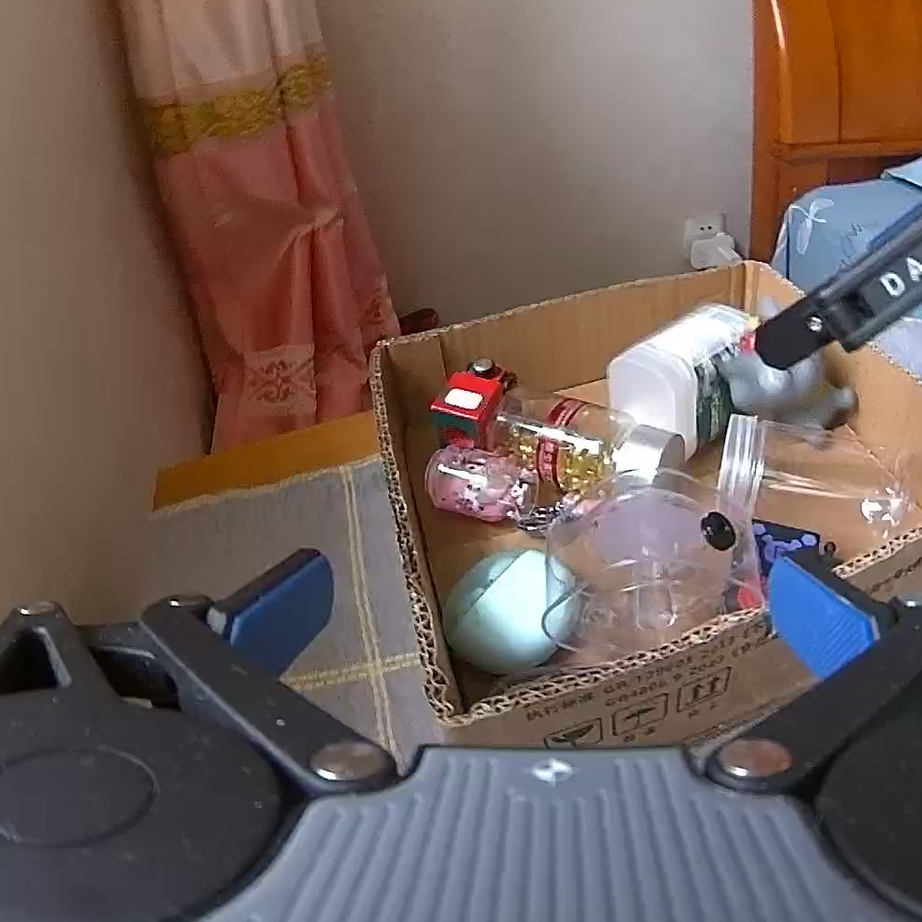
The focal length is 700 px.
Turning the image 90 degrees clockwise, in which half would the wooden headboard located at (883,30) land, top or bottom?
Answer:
bottom
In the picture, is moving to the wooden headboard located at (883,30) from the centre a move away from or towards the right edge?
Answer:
towards
